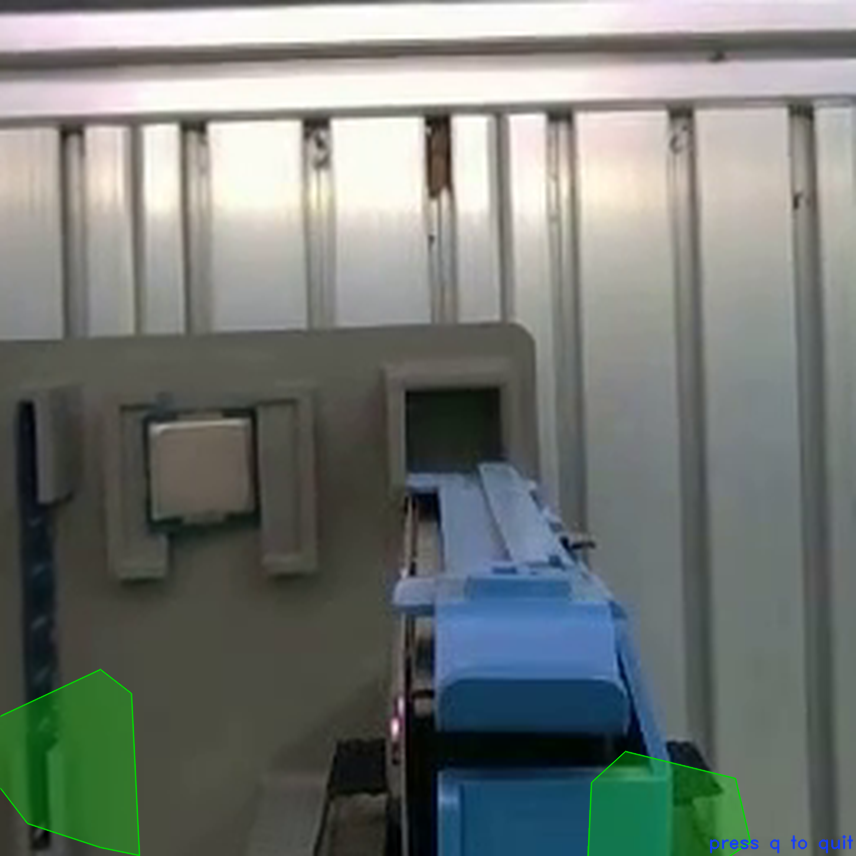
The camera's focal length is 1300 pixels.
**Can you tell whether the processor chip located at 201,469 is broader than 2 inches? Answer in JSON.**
{"result": false}

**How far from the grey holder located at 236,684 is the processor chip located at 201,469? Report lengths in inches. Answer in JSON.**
{"result_in": 3}

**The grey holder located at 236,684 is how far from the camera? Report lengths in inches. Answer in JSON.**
{"result_in": 16}

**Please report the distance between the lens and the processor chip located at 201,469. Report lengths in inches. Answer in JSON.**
{"result_in": 16}

